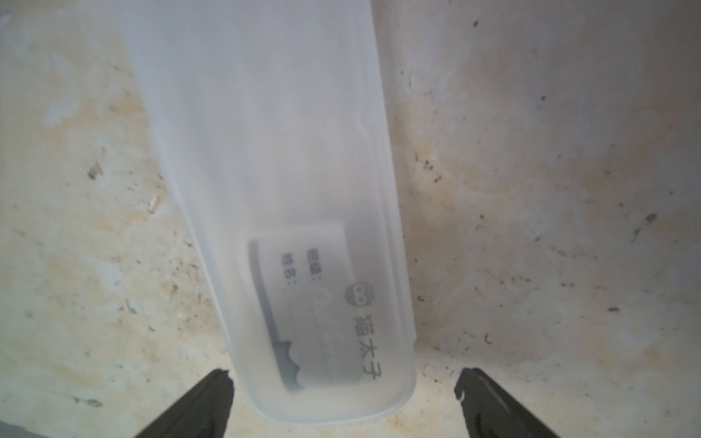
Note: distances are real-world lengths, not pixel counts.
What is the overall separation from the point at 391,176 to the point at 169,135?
0.278ft

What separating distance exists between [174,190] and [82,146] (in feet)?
0.130

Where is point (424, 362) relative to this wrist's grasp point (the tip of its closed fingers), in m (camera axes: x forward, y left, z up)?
(0.017, -0.035, -0.005)

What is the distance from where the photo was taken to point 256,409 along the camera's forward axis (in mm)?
110

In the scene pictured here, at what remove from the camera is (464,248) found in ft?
0.327

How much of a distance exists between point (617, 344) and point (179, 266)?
0.194 m

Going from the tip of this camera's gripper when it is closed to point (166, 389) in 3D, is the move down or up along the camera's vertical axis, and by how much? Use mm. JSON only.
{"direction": "down", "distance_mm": 24}

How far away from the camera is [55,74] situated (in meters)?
0.092

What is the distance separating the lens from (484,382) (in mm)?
82

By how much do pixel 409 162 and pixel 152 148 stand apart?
0.329ft

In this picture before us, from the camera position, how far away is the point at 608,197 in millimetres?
93

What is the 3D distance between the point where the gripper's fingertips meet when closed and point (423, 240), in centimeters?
5.7

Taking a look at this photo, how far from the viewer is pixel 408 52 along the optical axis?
0.085m

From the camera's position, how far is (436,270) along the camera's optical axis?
0.336 feet

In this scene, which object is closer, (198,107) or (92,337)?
(198,107)

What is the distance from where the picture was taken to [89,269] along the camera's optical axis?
0.364 feet

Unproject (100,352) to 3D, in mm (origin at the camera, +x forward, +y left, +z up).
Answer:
(122, 123, -56)

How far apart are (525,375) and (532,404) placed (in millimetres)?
16

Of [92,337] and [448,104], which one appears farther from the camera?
[92,337]

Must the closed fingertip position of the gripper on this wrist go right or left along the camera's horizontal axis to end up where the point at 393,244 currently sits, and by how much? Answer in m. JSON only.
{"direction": "right", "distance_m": 0.018}

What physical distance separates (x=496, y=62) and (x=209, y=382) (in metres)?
0.141

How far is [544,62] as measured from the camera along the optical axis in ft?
0.274

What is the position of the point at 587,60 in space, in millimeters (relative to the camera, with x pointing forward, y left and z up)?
(83, -81, 54)

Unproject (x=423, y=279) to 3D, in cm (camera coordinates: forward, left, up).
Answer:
(10.4, -3.2, -1.9)
